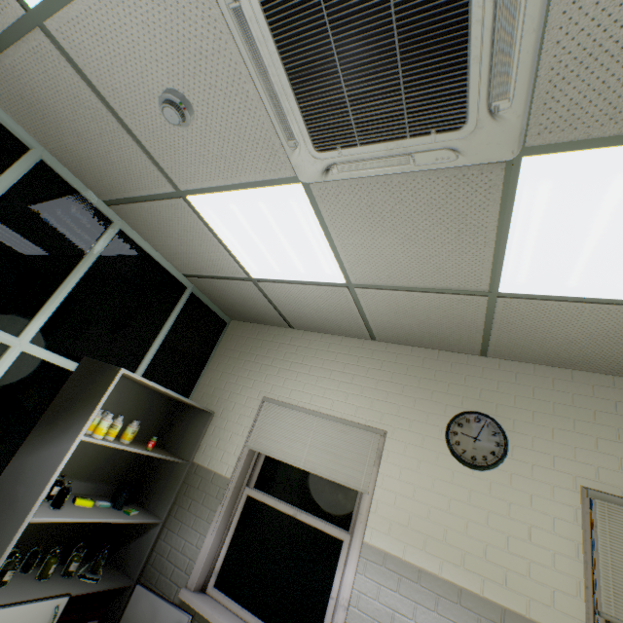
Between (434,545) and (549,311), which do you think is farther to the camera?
(434,545)

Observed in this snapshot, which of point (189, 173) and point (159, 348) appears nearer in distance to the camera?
point (189, 173)

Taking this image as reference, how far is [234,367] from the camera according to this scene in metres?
3.78

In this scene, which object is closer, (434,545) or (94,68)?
(94,68)

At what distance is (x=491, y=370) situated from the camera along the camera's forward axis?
2.73m

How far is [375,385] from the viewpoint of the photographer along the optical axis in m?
3.03

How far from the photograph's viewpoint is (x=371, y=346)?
10.7ft

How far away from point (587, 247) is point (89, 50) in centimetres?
259

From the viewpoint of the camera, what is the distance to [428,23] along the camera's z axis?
96 cm

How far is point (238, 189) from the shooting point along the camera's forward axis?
2.00 metres

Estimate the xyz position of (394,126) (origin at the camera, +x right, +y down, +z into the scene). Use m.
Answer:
(0.34, -0.75, 1.26)

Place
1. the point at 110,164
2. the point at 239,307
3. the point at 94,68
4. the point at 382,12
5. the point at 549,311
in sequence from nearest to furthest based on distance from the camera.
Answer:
the point at 382,12 → the point at 94,68 → the point at 549,311 → the point at 110,164 → the point at 239,307

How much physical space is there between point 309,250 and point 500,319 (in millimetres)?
1471

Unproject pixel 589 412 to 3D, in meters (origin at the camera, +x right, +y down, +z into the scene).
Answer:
(2.08, 0.75, 2.33)

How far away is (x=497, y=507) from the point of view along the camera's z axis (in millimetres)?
2230

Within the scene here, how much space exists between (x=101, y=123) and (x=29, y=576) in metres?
3.15

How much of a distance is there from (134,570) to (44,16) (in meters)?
3.86

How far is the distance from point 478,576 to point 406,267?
2.12 m

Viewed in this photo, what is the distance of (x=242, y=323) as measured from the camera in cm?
412

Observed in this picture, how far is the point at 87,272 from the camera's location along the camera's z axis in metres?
2.66

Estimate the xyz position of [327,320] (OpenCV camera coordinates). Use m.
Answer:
(0.17, 0.10, 3.22)

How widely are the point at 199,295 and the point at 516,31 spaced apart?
345 centimetres

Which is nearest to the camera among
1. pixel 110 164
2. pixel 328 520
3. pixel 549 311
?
pixel 549 311
